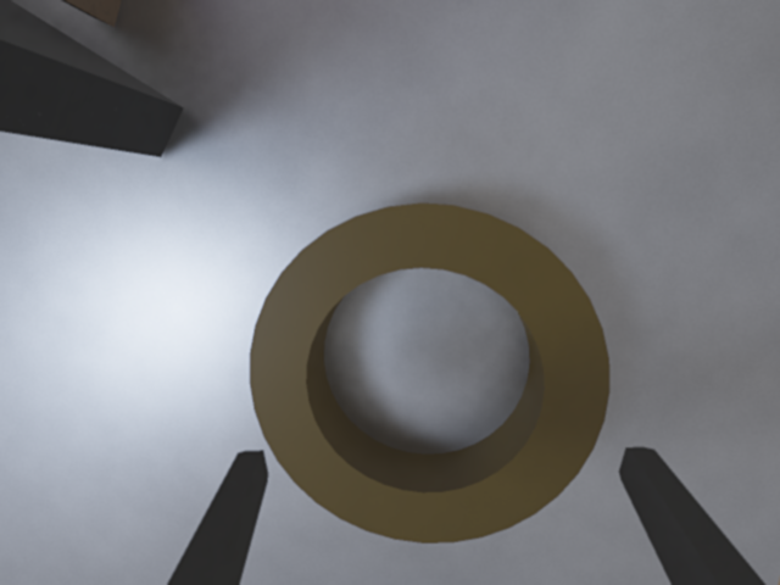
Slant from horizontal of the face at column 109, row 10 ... 90°
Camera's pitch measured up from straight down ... 13°
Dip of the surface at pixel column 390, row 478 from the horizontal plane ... 90°
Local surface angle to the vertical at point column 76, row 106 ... 0°
